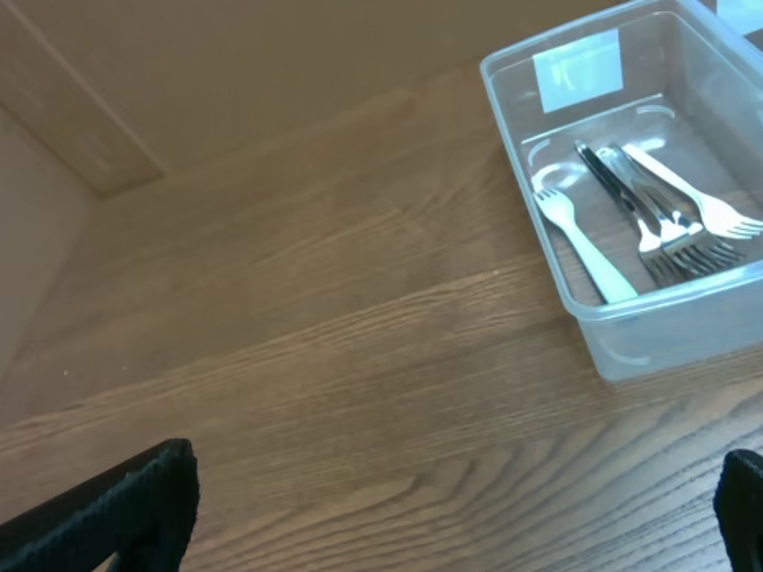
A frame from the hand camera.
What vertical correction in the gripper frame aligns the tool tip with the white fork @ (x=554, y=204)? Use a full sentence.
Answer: The TCP, moving up or down in the gripper's frame to center on the white fork @ (x=554, y=204), needs to go 7.5 centimeters down.
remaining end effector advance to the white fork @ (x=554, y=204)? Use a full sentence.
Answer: For the fingertips to be even with the white fork @ (x=554, y=204), the arm must advance 37.4 centimeters.
